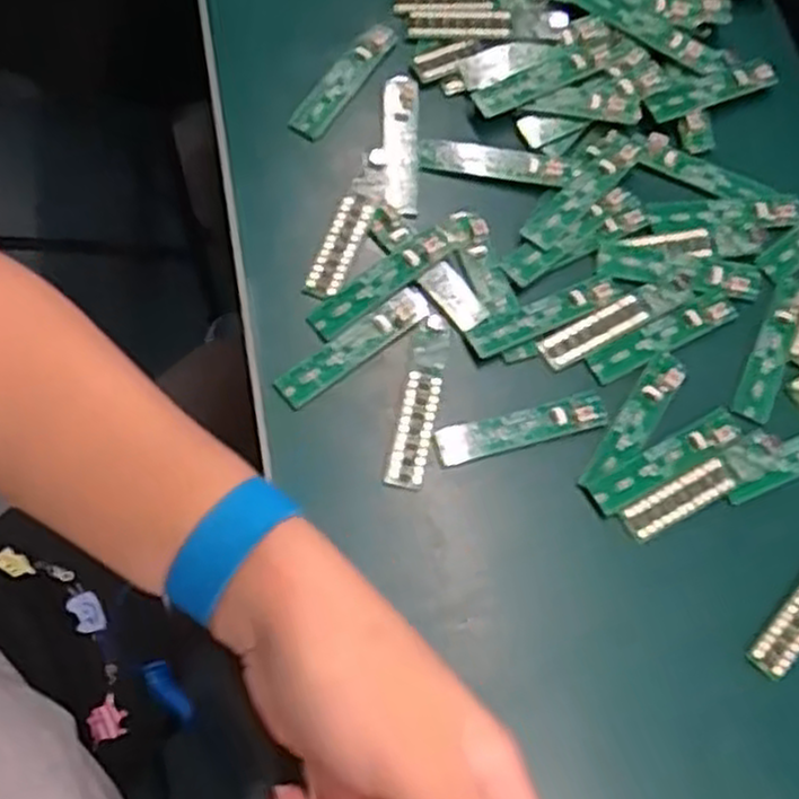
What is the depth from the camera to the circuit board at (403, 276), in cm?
43.3
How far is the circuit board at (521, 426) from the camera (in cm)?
41.5
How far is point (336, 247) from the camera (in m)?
0.436
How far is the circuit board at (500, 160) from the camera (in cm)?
45.8
